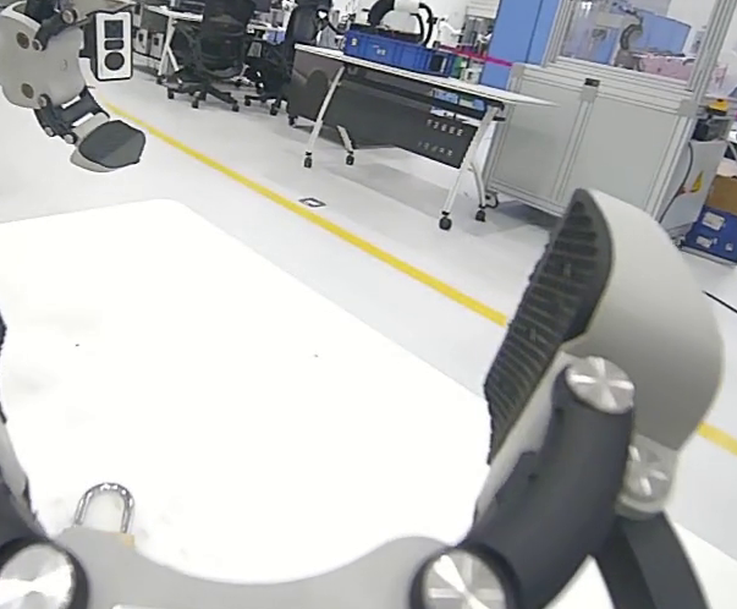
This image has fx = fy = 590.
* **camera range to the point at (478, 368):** 213.1 cm.
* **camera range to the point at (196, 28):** 494.2 cm.
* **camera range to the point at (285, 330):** 64.1 cm.
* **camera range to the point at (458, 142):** 344.9 cm.
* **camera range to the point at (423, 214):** 340.2 cm.
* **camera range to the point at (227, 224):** 275.9 cm.
